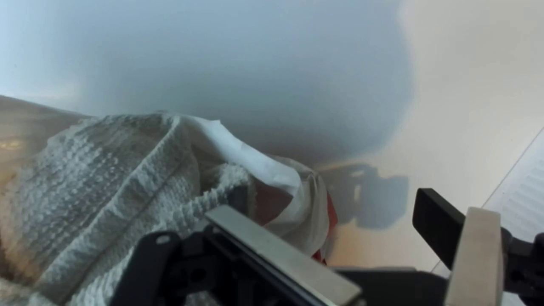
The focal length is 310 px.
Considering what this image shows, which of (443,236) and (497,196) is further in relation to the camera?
(497,196)

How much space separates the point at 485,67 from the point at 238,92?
0.169 metres

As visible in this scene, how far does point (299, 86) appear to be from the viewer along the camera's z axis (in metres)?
0.212

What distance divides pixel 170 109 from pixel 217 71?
0.137 ft

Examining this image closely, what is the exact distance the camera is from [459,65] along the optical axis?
0.693 ft

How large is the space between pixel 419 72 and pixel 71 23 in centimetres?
22.9

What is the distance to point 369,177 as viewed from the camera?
229 mm

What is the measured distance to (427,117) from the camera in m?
0.220

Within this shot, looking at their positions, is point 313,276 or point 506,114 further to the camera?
point 506,114

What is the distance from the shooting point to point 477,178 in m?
0.231

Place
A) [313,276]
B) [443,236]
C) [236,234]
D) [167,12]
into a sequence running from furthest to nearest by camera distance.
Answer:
[167,12], [443,236], [236,234], [313,276]

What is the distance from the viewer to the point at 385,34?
0.672ft

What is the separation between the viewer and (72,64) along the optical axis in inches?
8.05

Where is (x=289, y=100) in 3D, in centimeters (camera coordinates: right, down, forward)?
(1.1, -3.7, 21.4)

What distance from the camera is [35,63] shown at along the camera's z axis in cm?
20.4

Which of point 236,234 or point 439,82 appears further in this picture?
point 439,82

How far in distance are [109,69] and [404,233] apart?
0.242 m

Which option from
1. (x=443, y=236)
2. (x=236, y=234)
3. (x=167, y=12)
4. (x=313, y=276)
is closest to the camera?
(x=313, y=276)

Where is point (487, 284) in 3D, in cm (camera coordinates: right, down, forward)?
(5.5, 3.3, 8.0)

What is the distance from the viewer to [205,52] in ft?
0.672

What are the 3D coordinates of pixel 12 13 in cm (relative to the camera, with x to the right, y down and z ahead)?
(-16.3, -8.8, 19.5)

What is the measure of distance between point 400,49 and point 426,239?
0.125 meters
